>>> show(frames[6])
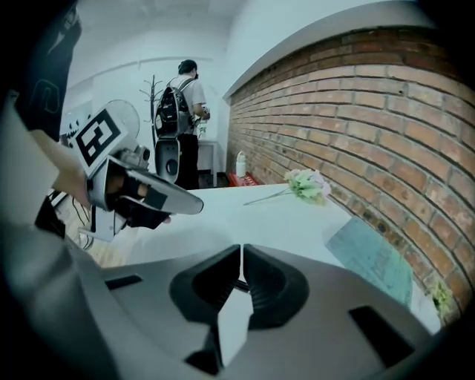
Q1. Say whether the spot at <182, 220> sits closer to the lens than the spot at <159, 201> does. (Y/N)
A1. N

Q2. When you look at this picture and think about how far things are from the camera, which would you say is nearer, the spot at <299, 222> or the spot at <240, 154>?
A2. the spot at <299, 222>

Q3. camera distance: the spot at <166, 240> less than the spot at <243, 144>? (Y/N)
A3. Y

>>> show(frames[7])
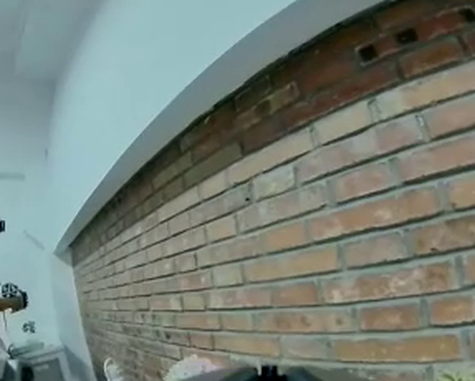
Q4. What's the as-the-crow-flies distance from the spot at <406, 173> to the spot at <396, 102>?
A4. 0.125 m

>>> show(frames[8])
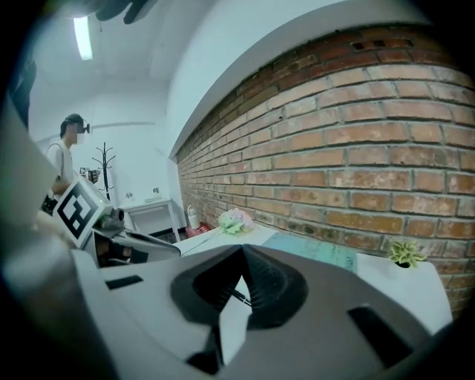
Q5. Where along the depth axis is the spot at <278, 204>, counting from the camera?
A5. 0.419 m

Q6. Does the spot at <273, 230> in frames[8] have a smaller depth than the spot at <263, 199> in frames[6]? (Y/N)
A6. N

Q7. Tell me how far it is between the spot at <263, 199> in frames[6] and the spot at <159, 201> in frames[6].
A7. 0.271 m

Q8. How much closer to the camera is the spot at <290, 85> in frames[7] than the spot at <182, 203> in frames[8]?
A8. 1.358 m

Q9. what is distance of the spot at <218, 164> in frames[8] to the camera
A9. 0.716 m

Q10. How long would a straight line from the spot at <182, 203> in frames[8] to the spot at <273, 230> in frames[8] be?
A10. 1.876 m

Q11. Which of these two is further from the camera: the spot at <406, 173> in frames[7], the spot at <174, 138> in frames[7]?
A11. the spot at <174, 138> in frames[7]

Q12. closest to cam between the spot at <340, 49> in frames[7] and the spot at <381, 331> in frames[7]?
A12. the spot at <381, 331> in frames[7]

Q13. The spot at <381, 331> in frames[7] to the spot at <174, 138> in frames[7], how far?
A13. 0.705 m

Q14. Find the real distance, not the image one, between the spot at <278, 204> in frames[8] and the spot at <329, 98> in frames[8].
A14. 0.393 m

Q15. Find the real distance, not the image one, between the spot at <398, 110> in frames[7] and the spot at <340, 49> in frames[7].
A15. 0.180 m

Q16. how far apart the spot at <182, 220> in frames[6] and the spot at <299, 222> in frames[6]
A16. 0.279 m

